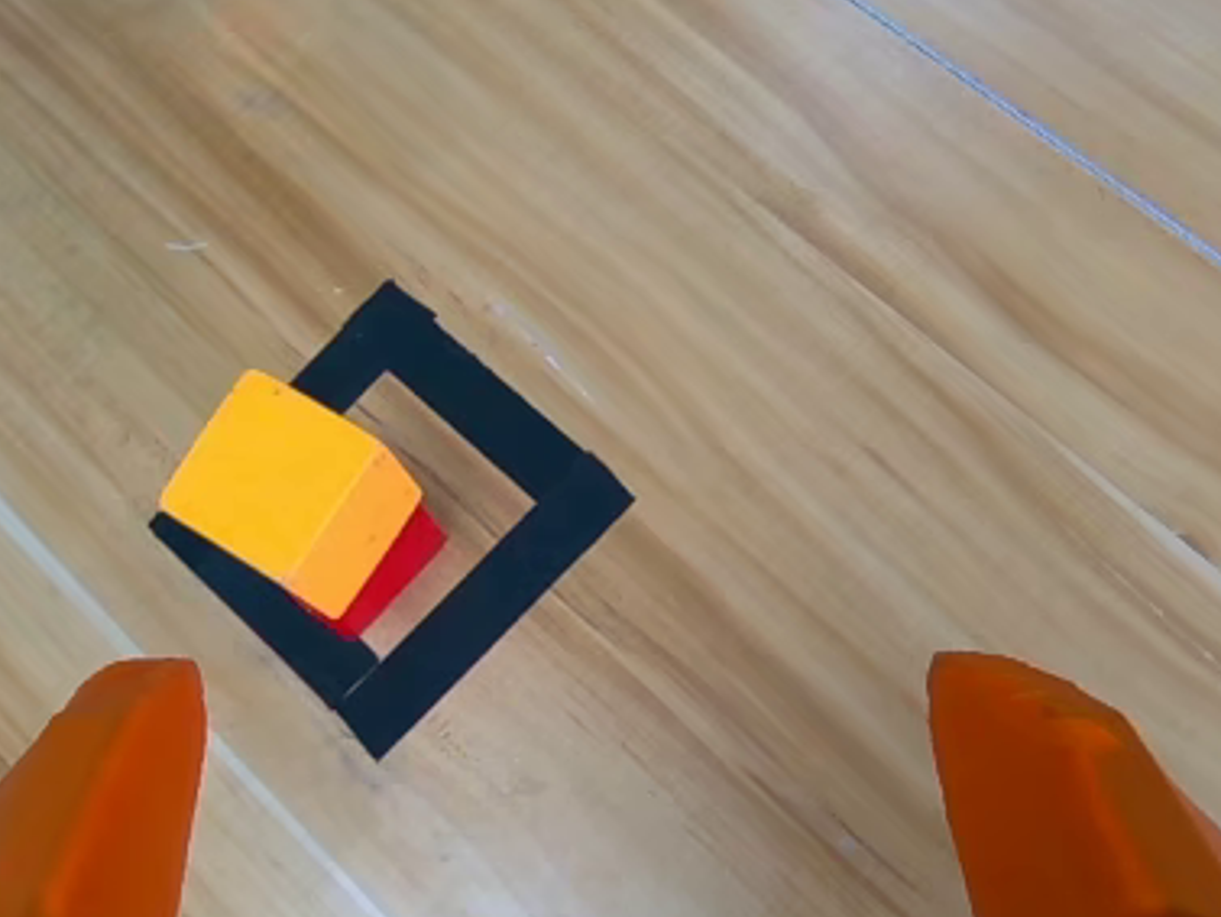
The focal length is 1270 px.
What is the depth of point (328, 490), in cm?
28.1
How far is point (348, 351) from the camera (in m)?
0.378
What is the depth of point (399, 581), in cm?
35.2
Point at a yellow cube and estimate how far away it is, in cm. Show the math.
Location: (283, 481)
Edge pixels: (202, 430), (384, 549)
Size in the image = √((384 - 202)² + (549 - 430)²) = 217 px
Actual size ≈ 5.1 cm
Distance from the camera = focal length × actual size / size in the image = 1270 × 5.1 / 217 = 29.8 cm
